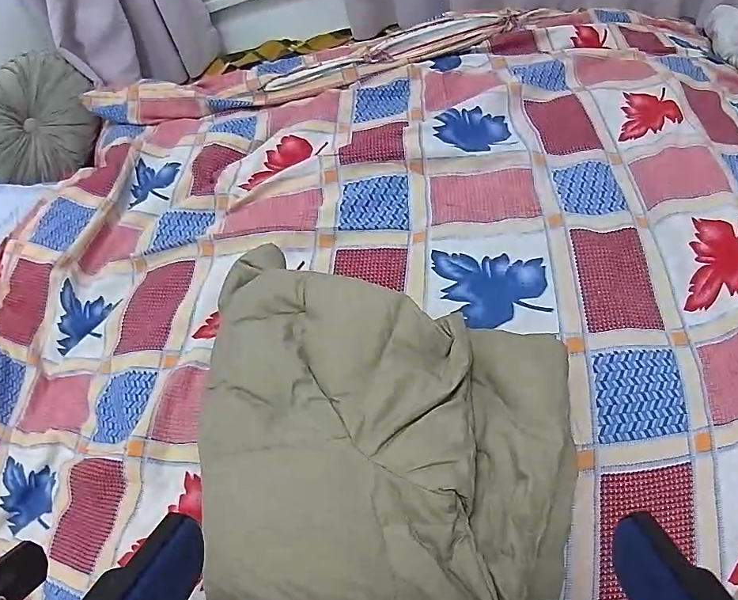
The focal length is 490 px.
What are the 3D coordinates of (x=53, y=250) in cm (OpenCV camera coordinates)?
(-51.8, -10.2, 67.8)

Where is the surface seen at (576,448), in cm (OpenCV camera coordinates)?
(17.4, 12.1, 36.7)

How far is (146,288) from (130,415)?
204 mm

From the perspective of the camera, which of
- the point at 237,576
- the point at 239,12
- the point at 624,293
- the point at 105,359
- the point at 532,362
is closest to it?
the point at 237,576

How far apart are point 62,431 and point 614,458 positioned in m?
0.665

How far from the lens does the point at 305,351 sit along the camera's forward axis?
1.306 ft

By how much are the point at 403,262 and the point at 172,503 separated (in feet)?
1.291

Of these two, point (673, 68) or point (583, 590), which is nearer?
point (583, 590)

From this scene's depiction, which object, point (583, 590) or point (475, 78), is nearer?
point (583, 590)

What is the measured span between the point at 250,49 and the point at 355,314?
3.637 feet

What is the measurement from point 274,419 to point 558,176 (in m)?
0.500

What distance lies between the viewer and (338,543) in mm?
298

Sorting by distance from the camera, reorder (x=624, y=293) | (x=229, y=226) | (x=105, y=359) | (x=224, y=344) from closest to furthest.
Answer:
(x=224, y=344)
(x=624, y=293)
(x=105, y=359)
(x=229, y=226)

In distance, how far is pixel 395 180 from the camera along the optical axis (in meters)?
0.679

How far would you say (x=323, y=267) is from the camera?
2.057ft

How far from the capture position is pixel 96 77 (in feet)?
3.124

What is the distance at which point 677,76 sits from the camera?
0.675 metres

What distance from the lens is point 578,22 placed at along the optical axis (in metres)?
0.853

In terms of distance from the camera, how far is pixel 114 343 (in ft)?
1.997

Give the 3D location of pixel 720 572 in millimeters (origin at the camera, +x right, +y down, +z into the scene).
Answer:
(296, 217, 279)

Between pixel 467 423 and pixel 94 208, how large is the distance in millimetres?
723

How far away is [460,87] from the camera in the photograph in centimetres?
76.9

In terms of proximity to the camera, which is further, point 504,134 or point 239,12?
point 239,12
